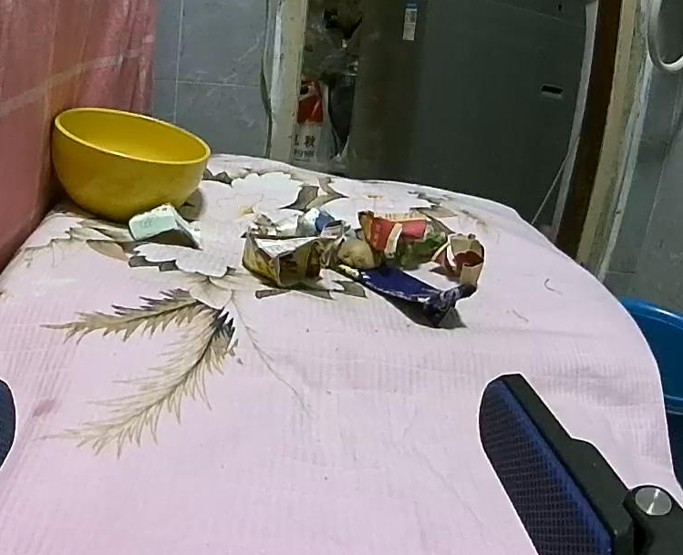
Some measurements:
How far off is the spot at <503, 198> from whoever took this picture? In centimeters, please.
147.1 cm
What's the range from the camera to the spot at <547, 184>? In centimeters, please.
148.3 cm
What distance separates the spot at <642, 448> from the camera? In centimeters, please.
30.6 cm
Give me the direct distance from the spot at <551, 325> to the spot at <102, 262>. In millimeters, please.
308 mm
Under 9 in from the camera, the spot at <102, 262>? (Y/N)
N
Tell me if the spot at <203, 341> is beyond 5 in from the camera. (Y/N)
Y
